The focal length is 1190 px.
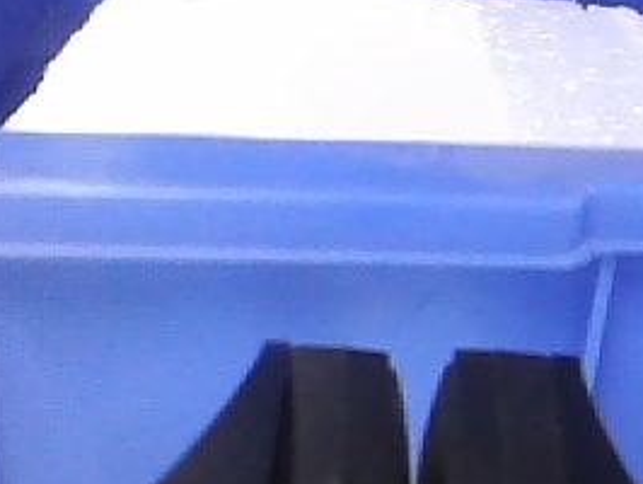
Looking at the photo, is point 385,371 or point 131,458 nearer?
point 385,371

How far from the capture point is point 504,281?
24.4 centimetres

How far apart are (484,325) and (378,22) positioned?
0.28 meters

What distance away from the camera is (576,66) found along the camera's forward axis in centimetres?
48.2

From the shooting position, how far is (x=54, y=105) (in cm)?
45.4

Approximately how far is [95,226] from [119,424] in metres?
0.07

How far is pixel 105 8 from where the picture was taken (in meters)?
0.52

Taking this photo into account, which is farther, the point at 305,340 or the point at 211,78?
the point at 211,78

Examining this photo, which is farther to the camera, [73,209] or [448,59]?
[448,59]

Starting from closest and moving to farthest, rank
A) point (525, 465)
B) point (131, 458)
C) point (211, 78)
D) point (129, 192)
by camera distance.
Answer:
point (525, 465), point (129, 192), point (131, 458), point (211, 78)

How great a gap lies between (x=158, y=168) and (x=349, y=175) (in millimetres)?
36

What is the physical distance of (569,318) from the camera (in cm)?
24.9

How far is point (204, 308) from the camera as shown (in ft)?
0.82

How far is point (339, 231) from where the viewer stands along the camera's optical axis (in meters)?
0.22

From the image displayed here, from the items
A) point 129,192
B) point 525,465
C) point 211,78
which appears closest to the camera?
point 525,465

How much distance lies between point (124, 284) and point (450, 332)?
69 millimetres

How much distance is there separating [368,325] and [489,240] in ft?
0.13

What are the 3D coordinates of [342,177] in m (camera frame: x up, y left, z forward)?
(0.012, -0.004, 0.223)

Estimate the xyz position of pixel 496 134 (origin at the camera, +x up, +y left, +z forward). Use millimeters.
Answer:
(40, -66, 442)

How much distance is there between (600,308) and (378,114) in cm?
21.9

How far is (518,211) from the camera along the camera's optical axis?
0.721 ft

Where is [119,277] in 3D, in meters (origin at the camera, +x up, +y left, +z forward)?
(-0.007, 0.041, 0.248)

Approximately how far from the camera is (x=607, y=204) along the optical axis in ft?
0.73
